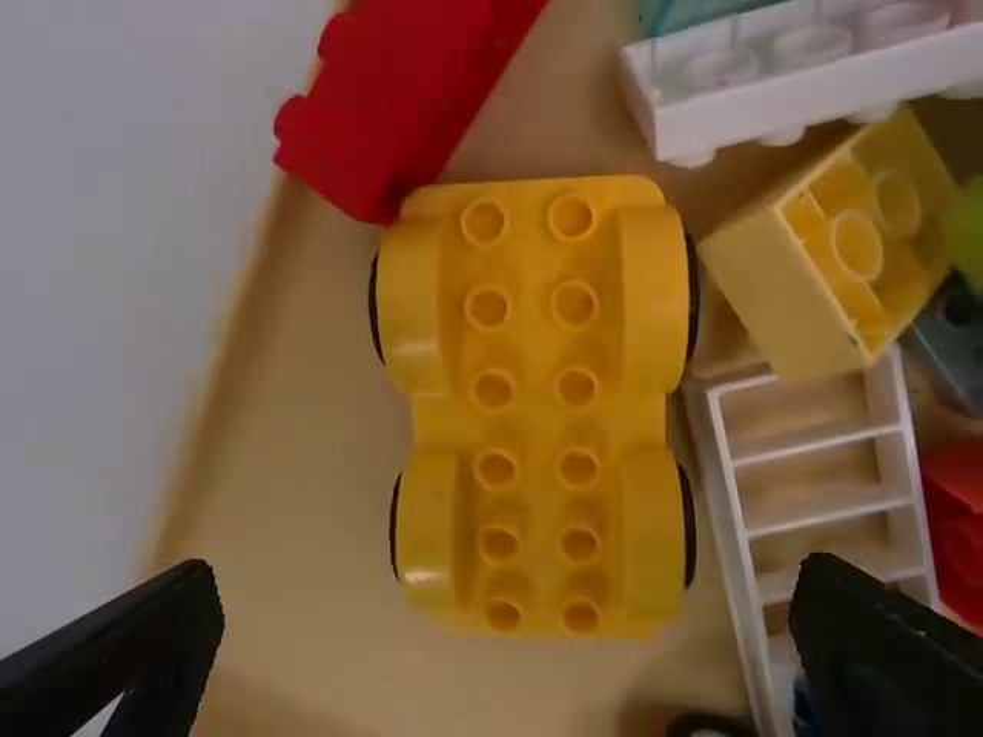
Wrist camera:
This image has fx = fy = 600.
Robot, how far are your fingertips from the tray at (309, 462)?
3.1 in.
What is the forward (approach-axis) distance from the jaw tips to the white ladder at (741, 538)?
1.2 in.
